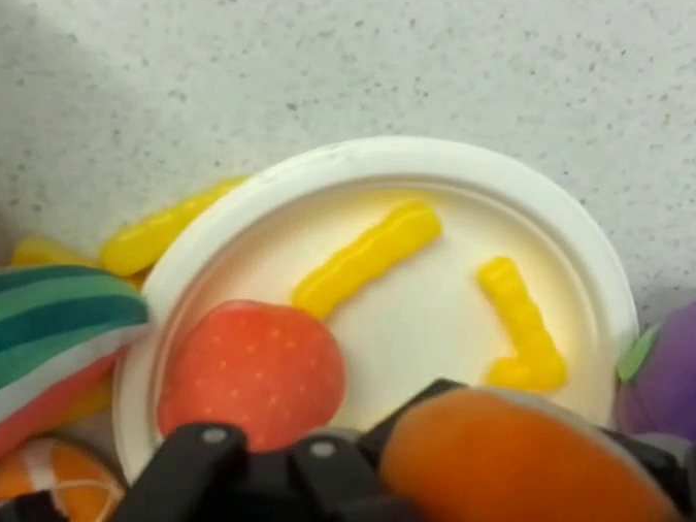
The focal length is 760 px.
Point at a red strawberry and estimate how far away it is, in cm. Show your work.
Position in the image: (257, 379)
Endpoints: (168, 361), (344, 390)
Size in pixels = sqrt((344 - 168)^2 + (390 - 361)^2) = 178 px
Physical size ≈ 5.3 cm
Depth = focal length * physical size / size in pixels = 760 * 5.3 / 178 = 22.6 cm
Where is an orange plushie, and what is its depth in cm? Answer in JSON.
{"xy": [526, 490], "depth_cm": 11.3}
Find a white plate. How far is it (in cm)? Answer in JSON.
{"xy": [432, 325], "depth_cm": 25.8}
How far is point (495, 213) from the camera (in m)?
0.24
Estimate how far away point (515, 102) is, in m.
0.24
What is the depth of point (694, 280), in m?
0.27
